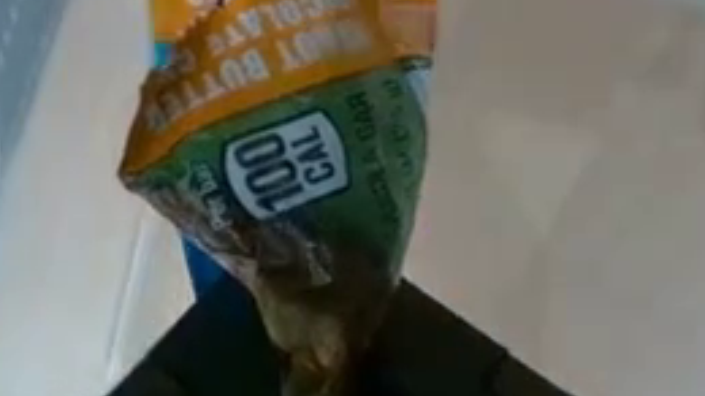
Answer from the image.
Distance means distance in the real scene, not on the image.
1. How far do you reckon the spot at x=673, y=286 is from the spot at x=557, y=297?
1.9cm
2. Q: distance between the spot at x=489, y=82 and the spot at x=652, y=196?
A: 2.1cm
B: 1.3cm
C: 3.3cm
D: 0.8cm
C
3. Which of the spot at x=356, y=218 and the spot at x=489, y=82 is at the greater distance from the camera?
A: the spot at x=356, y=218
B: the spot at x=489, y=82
B
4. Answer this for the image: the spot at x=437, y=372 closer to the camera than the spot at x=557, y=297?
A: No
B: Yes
B
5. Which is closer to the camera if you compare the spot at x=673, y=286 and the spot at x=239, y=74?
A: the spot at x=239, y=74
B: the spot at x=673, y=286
A
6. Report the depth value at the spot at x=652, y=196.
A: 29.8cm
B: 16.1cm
B
